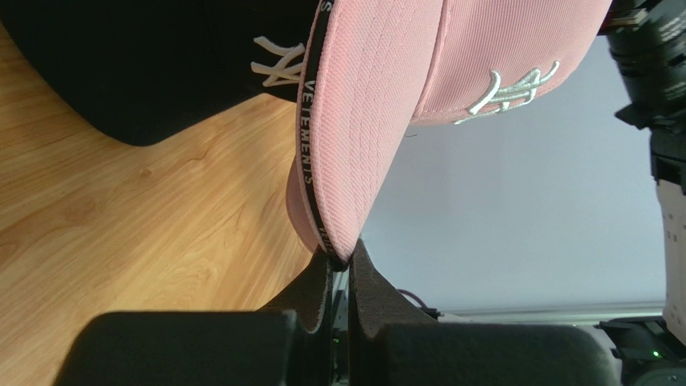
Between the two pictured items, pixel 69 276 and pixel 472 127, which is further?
pixel 472 127

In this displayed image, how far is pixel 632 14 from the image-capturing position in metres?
0.273

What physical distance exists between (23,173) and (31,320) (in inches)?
2.57

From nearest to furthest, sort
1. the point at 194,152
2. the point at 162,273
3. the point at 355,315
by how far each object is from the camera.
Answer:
1. the point at 355,315
2. the point at 162,273
3. the point at 194,152

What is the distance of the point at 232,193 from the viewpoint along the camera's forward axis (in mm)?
322

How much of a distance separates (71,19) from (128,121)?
5.2 cm

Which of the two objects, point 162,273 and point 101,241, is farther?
point 162,273

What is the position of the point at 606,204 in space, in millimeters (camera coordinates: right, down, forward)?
(479, 22, 649)

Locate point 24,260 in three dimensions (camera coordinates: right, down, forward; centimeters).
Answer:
(-13.9, 3.0, 15.6)

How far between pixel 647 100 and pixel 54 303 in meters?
0.474

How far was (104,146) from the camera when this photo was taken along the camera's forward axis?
20.2 cm

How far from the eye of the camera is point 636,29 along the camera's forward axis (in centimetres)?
29.3

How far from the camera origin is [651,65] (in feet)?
1.025

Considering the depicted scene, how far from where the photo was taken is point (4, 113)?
15.7 centimetres

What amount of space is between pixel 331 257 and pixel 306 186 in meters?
0.027

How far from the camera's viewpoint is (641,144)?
59.4 cm

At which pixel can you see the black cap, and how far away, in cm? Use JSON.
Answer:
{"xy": [149, 62], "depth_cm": 17.6}

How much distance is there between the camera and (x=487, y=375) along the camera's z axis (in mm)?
30
